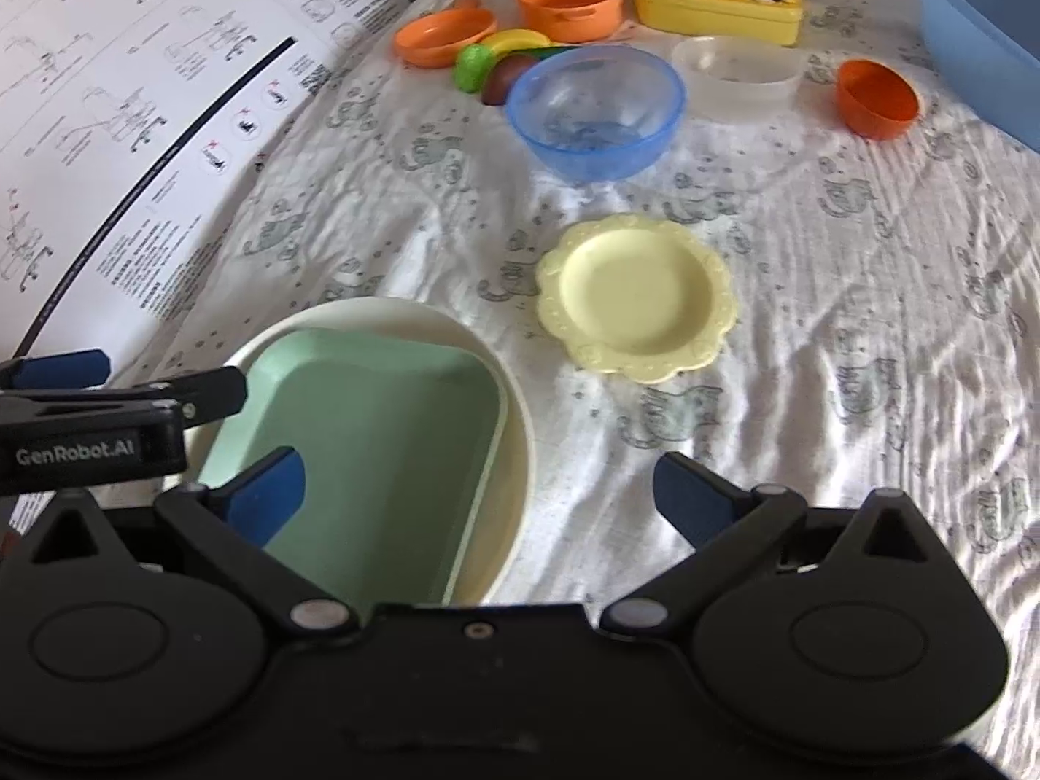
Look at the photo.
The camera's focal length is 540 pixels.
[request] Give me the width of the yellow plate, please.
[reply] 98 millimeters
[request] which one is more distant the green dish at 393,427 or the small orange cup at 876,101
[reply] the small orange cup
